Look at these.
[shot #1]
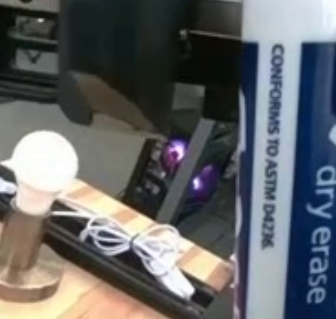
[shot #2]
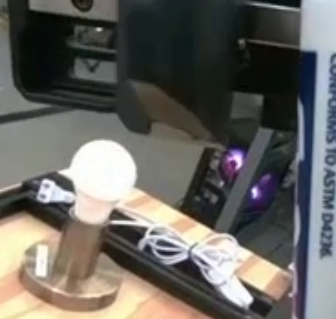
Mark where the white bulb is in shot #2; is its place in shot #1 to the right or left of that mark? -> left
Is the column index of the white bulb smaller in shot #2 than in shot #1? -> no
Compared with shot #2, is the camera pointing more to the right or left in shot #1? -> right
